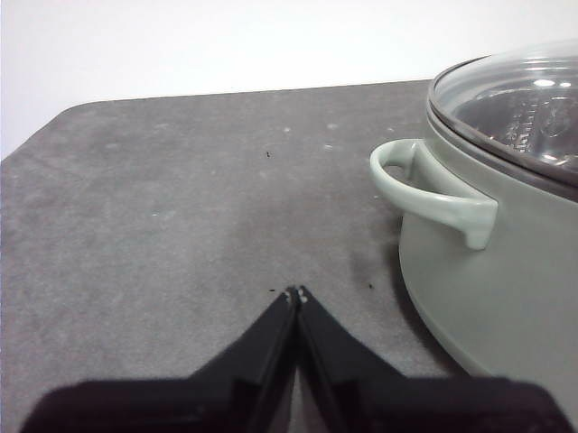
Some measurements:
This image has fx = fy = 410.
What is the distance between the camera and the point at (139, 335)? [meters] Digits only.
0.27
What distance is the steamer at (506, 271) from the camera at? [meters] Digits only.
0.18
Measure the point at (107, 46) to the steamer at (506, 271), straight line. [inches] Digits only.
28
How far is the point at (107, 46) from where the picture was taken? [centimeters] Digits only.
69
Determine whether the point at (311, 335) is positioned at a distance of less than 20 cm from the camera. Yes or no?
yes
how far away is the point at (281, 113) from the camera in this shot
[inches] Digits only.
25
